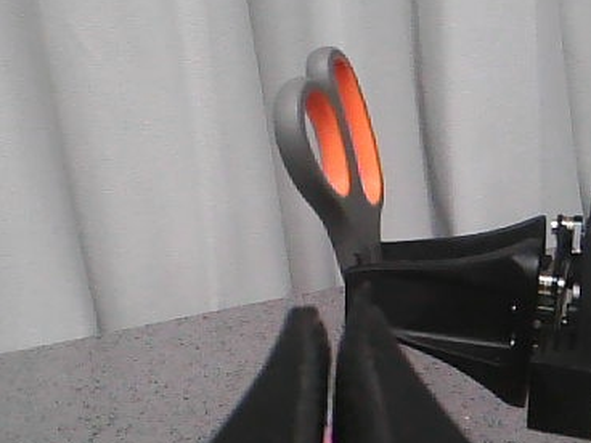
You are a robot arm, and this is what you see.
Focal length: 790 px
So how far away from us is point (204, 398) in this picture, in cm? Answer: 56.0
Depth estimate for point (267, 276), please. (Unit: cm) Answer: 66.8
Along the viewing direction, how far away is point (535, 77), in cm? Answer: 64.7
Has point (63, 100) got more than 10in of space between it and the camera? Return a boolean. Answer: True
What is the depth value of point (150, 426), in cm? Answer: 53.7
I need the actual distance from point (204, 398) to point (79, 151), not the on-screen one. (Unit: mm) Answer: 214
